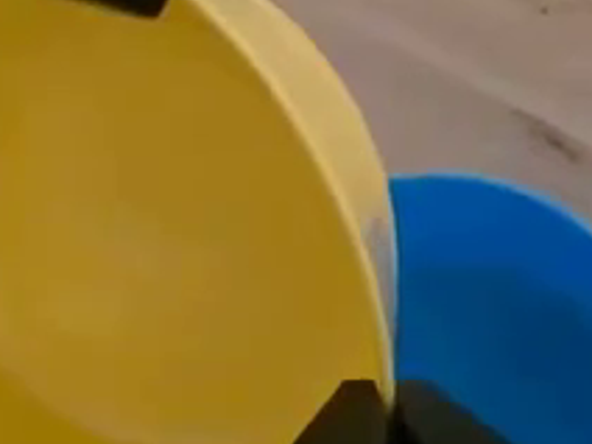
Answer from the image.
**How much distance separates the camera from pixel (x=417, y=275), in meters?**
0.262

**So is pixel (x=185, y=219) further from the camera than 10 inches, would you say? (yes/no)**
No.

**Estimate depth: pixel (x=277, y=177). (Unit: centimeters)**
14.2

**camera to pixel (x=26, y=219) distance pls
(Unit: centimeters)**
15.3

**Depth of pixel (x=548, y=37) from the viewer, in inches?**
10.3

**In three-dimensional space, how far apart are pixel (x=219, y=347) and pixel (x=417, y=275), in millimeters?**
121

